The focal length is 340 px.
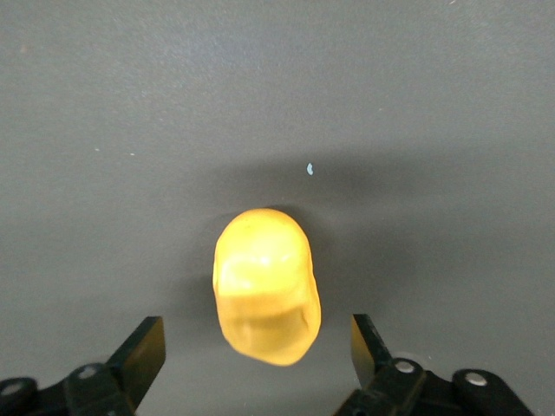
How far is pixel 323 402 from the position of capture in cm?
24.9

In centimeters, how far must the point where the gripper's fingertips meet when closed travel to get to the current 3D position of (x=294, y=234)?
5.4

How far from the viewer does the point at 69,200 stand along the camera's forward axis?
0.663 ft

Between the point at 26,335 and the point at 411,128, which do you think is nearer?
the point at 411,128

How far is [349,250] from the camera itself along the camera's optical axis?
0.22m

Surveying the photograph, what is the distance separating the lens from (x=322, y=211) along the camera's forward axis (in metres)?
0.21

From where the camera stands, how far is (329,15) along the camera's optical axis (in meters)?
0.18

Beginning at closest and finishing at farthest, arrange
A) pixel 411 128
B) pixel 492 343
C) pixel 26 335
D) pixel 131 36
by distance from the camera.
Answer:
1. pixel 131 36
2. pixel 411 128
3. pixel 26 335
4. pixel 492 343

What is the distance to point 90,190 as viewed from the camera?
0.20 m

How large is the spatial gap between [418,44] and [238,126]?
0.11m

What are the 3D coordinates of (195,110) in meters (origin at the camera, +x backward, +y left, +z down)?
(-0.193, 0.049, -0.058)

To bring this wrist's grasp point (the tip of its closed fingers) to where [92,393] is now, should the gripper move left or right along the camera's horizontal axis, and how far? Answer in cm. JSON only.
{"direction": "left", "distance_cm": 4.3}

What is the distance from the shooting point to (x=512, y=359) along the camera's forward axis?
24.8 centimetres

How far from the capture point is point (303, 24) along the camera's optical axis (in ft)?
0.61

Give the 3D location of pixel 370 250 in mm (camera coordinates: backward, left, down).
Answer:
(-220, -59, 25)

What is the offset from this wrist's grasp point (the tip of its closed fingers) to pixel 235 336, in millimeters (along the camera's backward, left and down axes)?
(-9, 13, 2)

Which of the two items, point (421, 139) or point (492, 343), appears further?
point (492, 343)

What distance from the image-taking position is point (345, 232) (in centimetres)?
21.6

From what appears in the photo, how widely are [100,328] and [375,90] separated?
0.765 ft

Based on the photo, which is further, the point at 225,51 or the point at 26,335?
the point at 26,335

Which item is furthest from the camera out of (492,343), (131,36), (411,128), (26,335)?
(492,343)

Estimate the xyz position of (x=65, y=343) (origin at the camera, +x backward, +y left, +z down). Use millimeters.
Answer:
(-226, 145, 89)

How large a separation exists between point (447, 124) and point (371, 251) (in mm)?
91

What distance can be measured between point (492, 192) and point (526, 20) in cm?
10.0

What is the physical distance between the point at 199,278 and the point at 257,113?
11.1 cm

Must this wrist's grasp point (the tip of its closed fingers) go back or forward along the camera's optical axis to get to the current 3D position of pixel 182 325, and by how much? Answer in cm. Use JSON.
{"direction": "forward", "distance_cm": 6.3}

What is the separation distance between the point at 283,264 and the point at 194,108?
0.338ft
